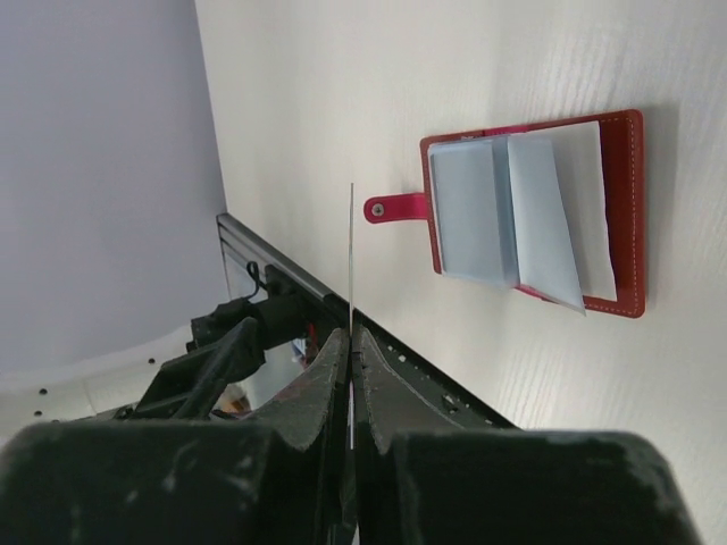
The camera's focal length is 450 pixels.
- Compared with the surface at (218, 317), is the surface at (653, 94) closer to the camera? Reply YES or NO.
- YES
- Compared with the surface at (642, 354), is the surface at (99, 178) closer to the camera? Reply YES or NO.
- NO
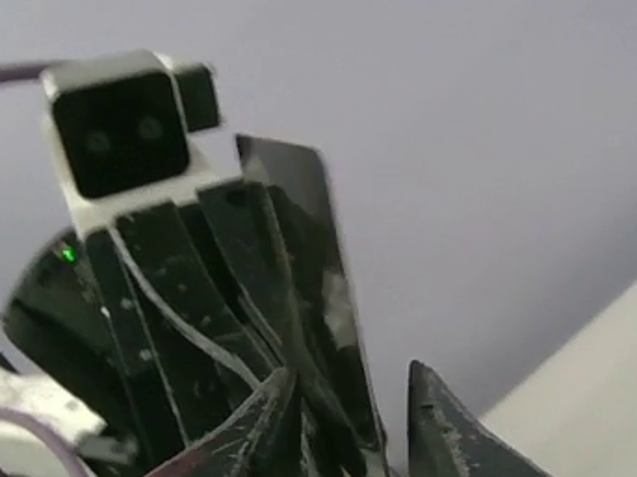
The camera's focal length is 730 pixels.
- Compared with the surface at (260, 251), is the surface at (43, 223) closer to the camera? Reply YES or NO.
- NO
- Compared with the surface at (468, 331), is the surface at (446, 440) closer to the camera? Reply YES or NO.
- YES
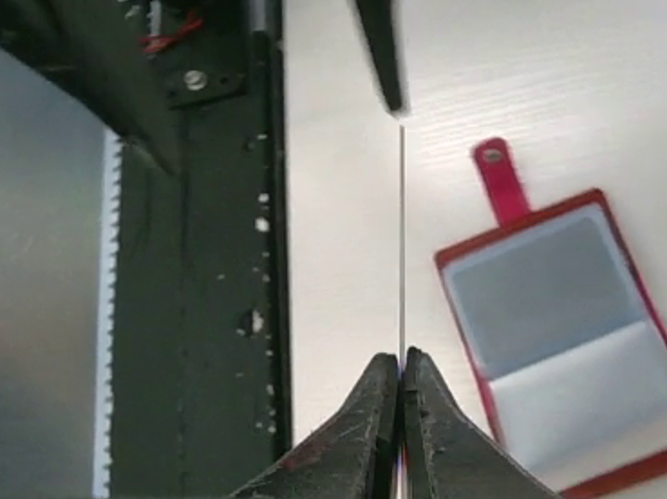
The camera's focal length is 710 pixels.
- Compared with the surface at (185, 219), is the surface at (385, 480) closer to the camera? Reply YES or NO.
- YES
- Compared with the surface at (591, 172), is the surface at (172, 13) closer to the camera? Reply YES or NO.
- NO
